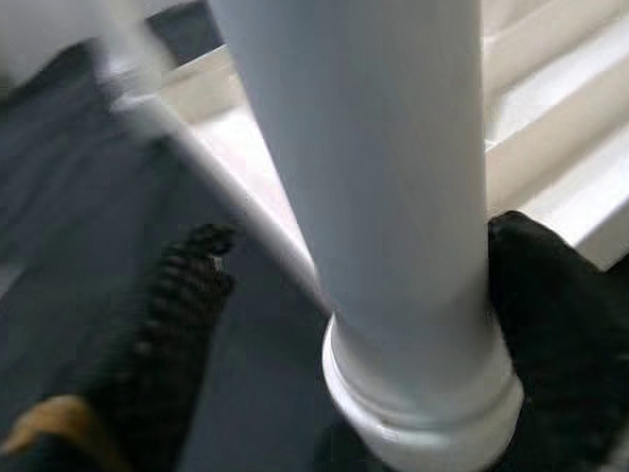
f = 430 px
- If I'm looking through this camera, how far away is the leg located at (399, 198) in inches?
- Around 2.5 in.
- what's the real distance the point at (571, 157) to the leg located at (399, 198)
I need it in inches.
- Around 7.2 in.
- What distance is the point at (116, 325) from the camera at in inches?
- Around 2.7 in.
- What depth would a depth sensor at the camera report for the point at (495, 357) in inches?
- Around 3.5 in.
